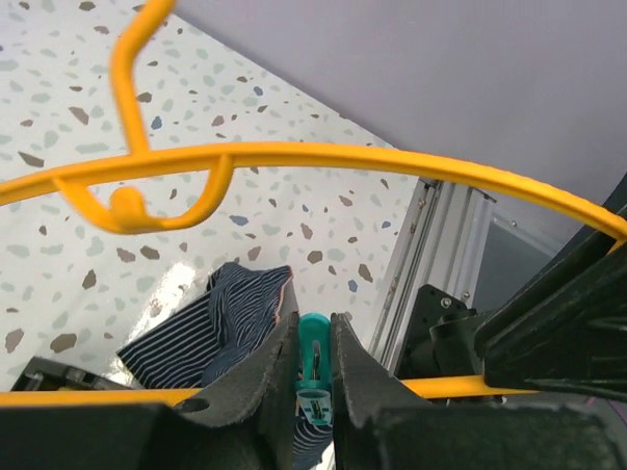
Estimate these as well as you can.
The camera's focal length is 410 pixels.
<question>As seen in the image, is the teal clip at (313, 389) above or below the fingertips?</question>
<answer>below</answer>
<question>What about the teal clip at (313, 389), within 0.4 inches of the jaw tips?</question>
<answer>no</answer>
